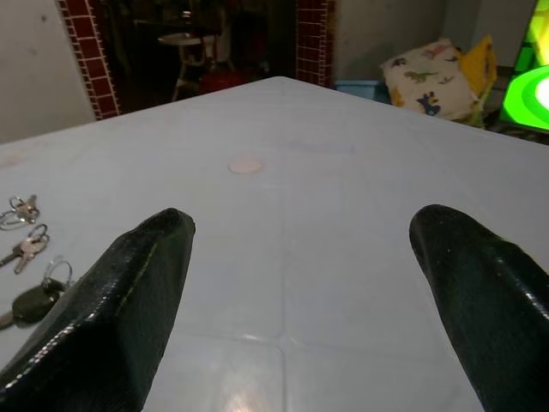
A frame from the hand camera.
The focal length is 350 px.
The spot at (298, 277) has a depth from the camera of 31.0 cm.
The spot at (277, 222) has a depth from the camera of 38.4 cm.
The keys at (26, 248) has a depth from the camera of 36.1 cm.
